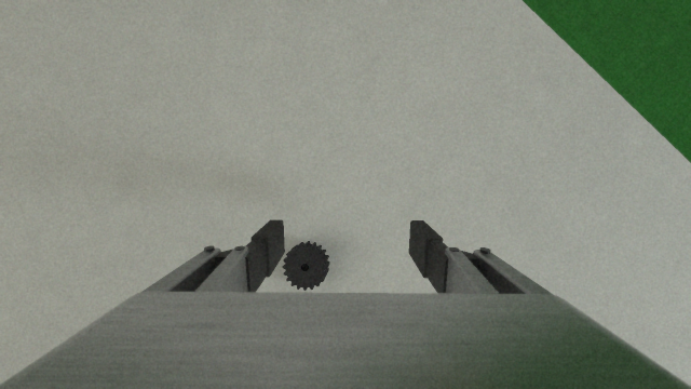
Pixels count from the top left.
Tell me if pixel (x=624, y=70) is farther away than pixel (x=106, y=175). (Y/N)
Y
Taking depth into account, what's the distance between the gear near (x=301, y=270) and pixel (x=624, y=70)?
135.3 cm
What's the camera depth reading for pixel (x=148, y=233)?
25.3 cm
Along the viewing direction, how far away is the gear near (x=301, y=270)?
22.6 cm
